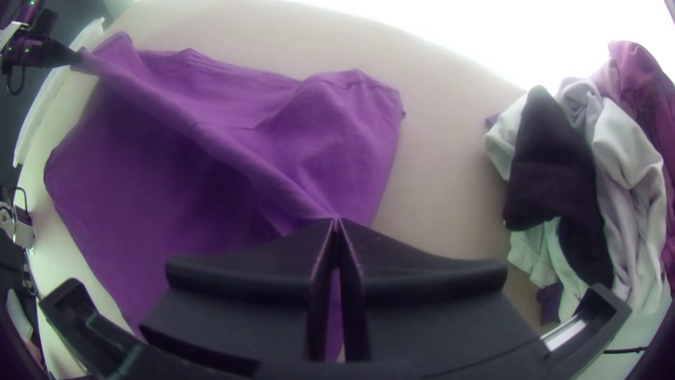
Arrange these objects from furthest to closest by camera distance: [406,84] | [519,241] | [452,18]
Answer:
[452,18]
[406,84]
[519,241]

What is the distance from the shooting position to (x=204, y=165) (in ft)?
0.699

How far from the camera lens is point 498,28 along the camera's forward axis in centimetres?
36.7

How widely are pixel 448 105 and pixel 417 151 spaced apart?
0.089 metres

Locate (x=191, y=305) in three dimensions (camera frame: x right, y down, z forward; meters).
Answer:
(-0.029, 0.029, 0.035)

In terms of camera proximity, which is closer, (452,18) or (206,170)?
(206,170)

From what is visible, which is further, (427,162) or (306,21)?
(306,21)

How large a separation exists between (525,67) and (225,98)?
52.8cm

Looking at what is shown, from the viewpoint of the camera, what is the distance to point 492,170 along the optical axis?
24.7 cm

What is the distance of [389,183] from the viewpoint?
235 millimetres

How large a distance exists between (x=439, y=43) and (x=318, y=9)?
8.25 inches

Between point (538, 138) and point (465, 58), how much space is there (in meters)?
0.212

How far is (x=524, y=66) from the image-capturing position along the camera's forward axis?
352 millimetres

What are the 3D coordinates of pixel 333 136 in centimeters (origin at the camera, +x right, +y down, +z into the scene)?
(-0.4, -2.0, 19.8)

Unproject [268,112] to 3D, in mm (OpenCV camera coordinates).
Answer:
(-67, -47, 223)

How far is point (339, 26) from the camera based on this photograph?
33.4 cm

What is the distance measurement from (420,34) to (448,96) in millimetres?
136

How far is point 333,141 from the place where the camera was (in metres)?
0.196

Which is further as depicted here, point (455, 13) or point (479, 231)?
point (455, 13)

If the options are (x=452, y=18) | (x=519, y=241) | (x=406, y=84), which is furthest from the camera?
(x=452, y=18)

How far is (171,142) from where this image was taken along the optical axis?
219 millimetres

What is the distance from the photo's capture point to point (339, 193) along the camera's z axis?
7.28 inches

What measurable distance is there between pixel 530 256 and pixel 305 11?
0.469m
